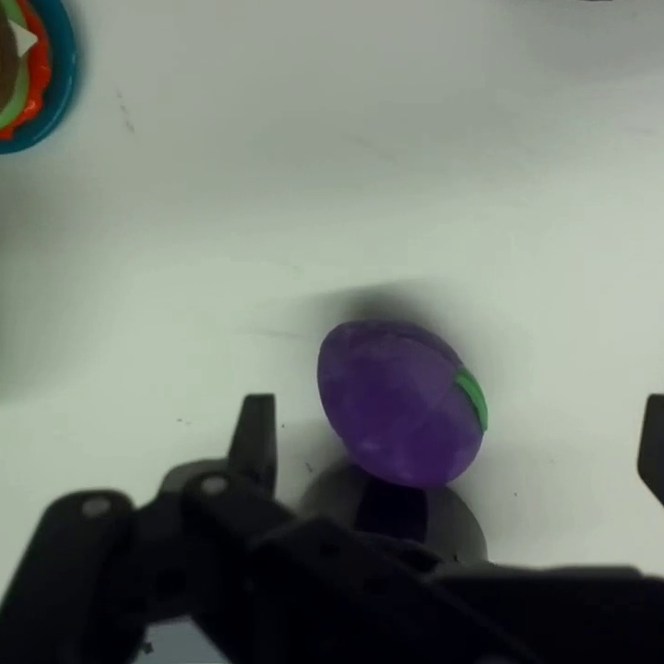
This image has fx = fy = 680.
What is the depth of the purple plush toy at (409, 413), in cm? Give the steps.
True size ≈ 8.4 cm
Edges: (354, 321), (450, 480)
Size in the image = sqrt((450 - 354)^2 + (480 - 321)^2) = 186 px
Depth = focal length * true size / size in the image = 680 * 8.4 / 186 = 30.7 cm
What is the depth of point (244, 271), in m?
0.356
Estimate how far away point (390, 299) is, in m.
0.347
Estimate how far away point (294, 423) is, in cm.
37.6
